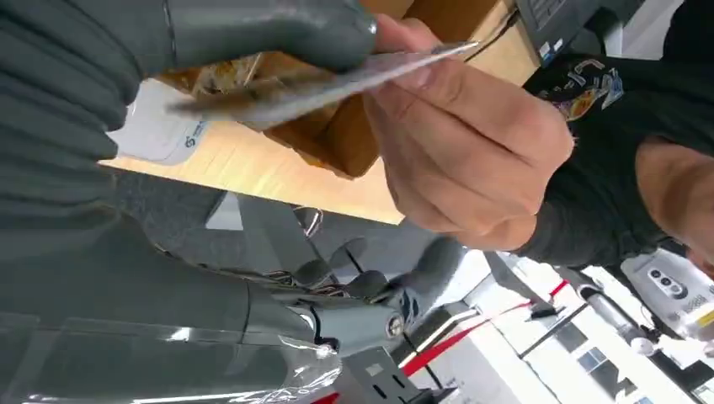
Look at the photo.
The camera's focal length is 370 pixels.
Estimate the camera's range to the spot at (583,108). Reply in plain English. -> From the viewpoint of this photo, the spot at (583,108) is 613 mm away.
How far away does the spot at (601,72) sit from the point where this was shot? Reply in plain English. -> Measured from the camera, the spot at (601,72) is 615 mm away.
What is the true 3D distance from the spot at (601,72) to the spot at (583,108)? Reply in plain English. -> As the crow flies, the spot at (601,72) to the spot at (583,108) is 69 mm.
